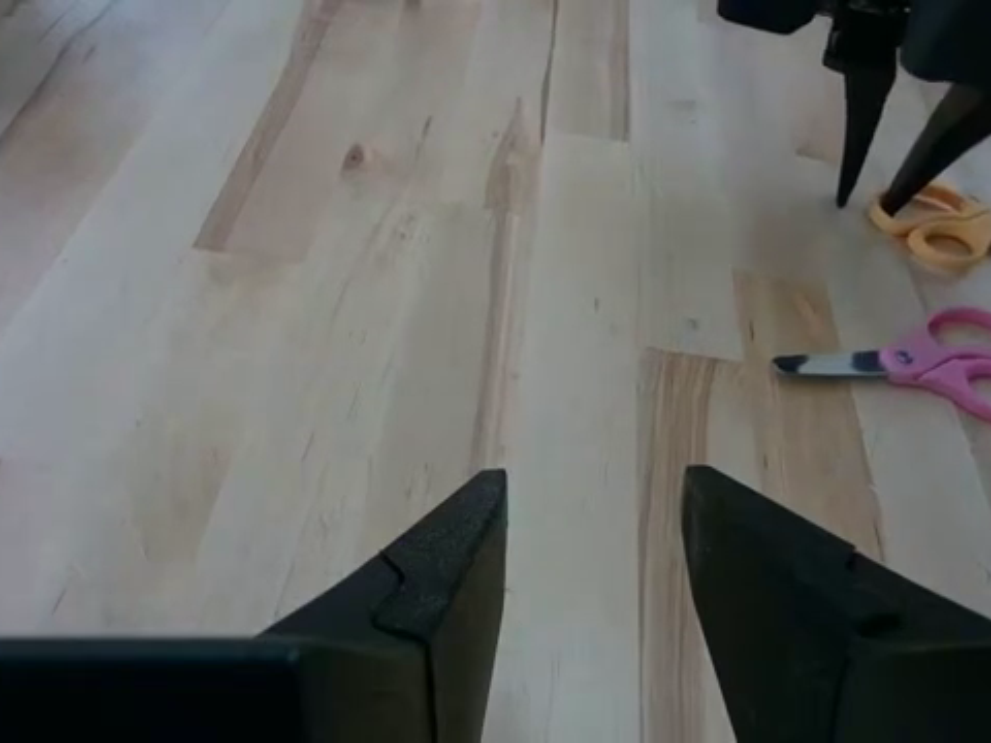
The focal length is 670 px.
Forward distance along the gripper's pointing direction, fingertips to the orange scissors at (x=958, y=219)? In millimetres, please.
233 mm.
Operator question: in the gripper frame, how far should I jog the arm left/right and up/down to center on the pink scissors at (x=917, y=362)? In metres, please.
0.140 m right, then 0.029 m down.
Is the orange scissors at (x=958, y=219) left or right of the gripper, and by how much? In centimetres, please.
19.4 cm right.
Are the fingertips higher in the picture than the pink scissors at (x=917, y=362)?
No.
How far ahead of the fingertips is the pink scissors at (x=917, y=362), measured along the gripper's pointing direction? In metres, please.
0.153 m.
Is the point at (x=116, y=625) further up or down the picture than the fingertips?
Down.
